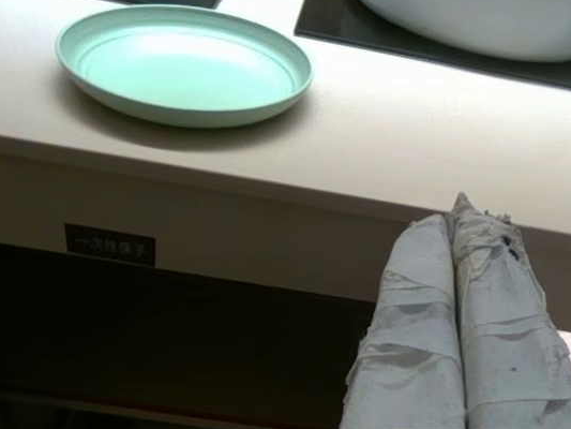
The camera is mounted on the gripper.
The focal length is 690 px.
Q: Which one is more distant from the lens: the spot at pixel (509, 89) or the spot at pixel (110, 224)? Answer in a sentence.
A: I'd go with the spot at pixel (509, 89).
Q: The small black label seen at (110, 245) from the spot at pixel (110, 224), distance? Answer in a sentence.
A: They're about 2.2 cm apart.
Q: How far into the scene is the small black label seen at (110, 245), counting from the camera? Tell me briefly.
A: Roughly 56.8 cm.
Q: What's the distance to the spot at pixel (302, 417) from the camera position? Tell me briefly.
A: Roughly 86.9 cm.
Q: Which is nearer to the camera, would you say: the spot at pixel (283, 324) or the spot at pixel (307, 30)? Tell me briefly.
A: The spot at pixel (307, 30).
